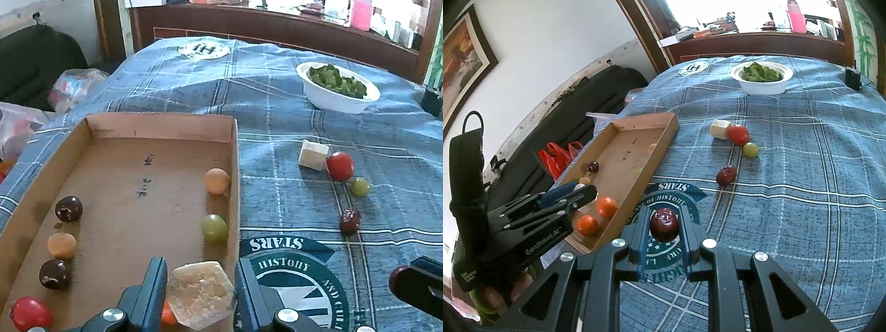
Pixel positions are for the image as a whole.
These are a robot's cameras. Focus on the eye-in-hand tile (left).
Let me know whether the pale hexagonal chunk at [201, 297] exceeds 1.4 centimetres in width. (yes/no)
Yes.

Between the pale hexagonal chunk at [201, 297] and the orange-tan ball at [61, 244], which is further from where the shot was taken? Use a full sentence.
Between the orange-tan ball at [61, 244] and the pale hexagonal chunk at [201, 297], the greater distance from the camera belongs to the orange-tan ball.

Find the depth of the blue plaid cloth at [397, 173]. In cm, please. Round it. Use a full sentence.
The distance between the lens and the blue plaid cloth at [397, 173] is 29 centimetres.

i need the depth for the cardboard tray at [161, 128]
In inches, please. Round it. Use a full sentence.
The depth of the cardboard tray at [161, 128] is 13 inches.

